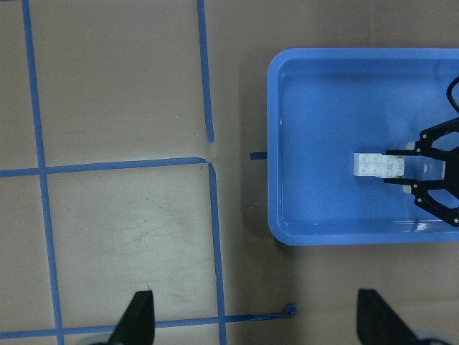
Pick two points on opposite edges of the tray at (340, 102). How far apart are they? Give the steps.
Actual size ≈ 26.4 cm
Edge pixels: (363, 49), (363, 243)
Size in pixels = 243 − 49 = 194 px
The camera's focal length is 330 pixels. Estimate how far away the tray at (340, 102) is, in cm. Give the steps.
Depth = focal length × actual size ÷ size in pixels = 330 × 26.4 ÷ 194 = 44.9 cm
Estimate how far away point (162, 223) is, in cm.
48.5
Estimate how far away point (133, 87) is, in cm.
47.0
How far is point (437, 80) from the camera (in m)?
0.476
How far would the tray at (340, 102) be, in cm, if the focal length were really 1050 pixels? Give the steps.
Depth = focal length × actual size ÷ size in pixels = 1050 × 26.4 ÷ 194 = 142.9 cm
